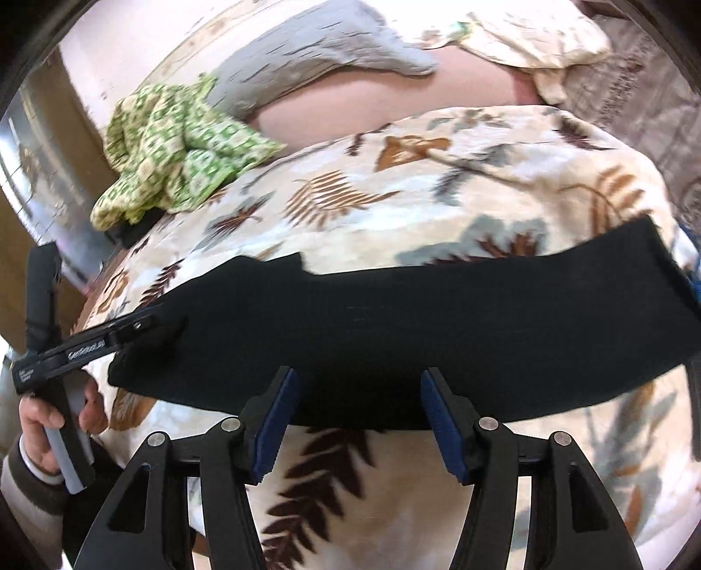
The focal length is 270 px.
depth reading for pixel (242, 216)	0.402 m
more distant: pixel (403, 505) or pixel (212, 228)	Pixel (212, 228)
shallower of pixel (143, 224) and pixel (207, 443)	Pixel (207, 443)
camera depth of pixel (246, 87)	0.449 m
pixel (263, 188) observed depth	0.445 m
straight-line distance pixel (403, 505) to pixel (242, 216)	0.438 m
